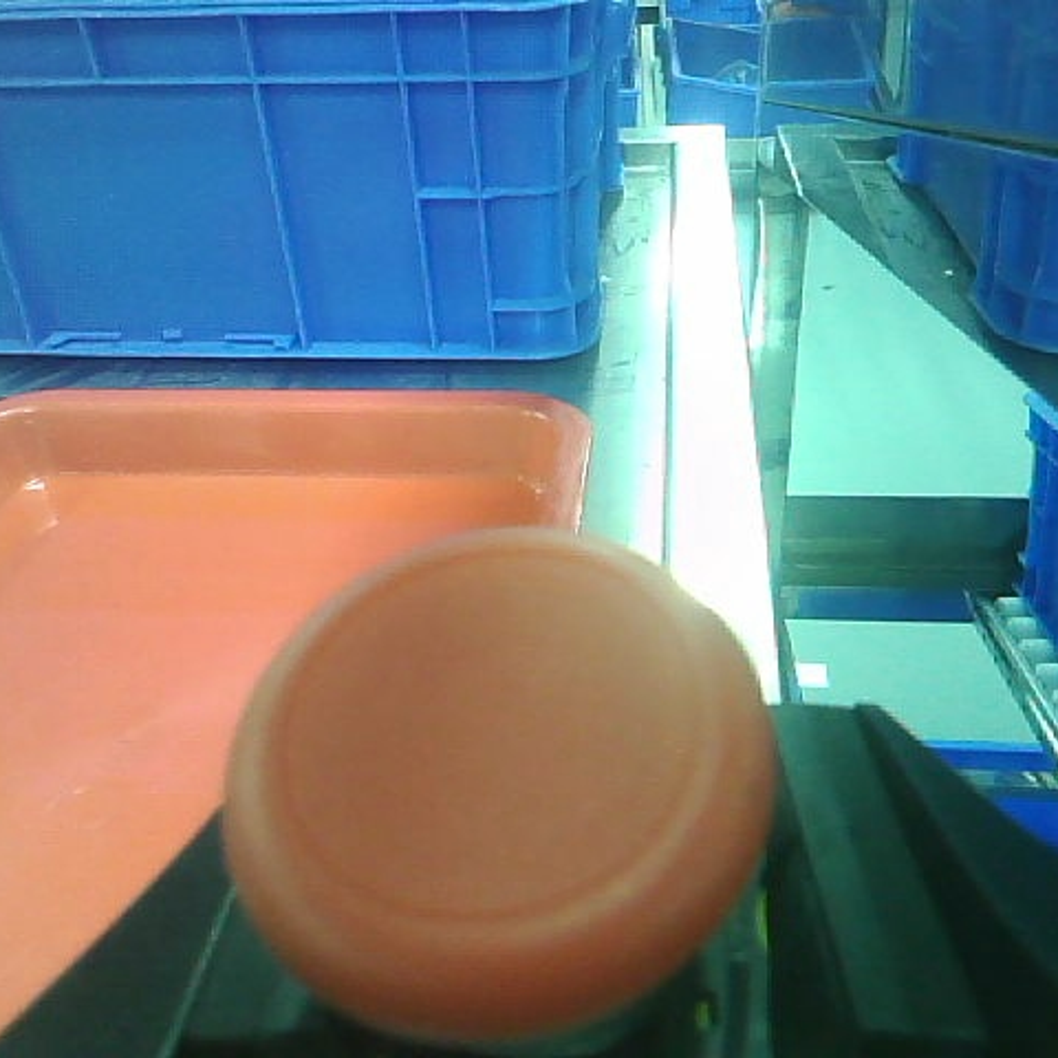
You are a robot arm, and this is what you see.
- the red button width: 1.5 inches
